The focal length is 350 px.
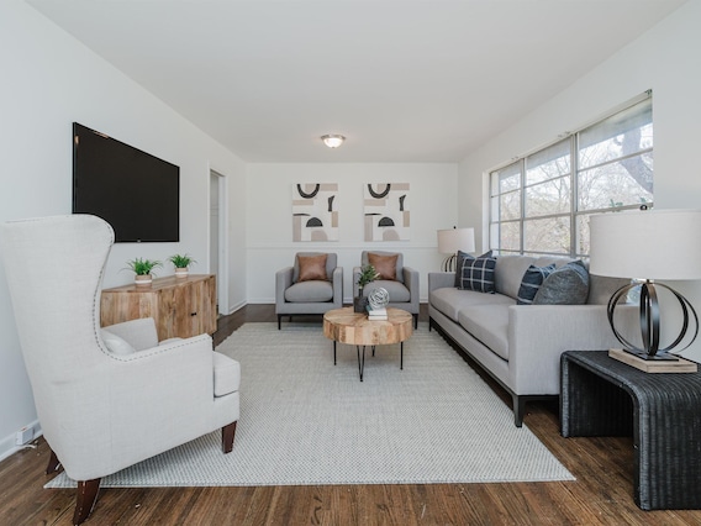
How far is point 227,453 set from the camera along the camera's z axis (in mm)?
1717

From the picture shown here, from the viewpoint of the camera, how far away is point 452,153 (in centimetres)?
514

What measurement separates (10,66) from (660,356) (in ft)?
11.5

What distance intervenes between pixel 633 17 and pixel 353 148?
3193 millimetres

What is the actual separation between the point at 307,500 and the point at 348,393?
1016 millimetres

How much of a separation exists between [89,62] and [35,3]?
1.47 ft

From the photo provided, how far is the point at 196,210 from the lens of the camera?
386 cm

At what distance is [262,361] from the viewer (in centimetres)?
304

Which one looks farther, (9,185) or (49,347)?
(9,185)

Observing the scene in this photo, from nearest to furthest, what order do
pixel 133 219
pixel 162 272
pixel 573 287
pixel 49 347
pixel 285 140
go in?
pixel 49 347 < pixel 573 287 < pixel 133 219 < pixel 162 272 < pixel 285 140

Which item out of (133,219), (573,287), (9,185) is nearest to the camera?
(9,185)

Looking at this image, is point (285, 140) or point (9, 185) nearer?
point (9, 185)

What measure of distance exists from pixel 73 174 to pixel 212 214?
329 cm

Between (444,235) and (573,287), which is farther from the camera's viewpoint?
(444,235)

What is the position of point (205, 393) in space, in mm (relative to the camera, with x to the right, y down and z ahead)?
(-653, 587, 1574)

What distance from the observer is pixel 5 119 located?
5.76 ft

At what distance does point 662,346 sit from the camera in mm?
2156

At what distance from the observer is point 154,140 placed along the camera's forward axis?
10.2 ft

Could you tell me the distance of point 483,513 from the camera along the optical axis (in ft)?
4.42

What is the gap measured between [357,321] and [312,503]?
54.4 inches

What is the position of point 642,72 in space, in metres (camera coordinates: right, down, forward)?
(1.87, -1.22, 2.23)

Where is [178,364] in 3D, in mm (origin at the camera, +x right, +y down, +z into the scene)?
(-731, 432, 1482)

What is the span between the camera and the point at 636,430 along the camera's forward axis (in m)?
1.39
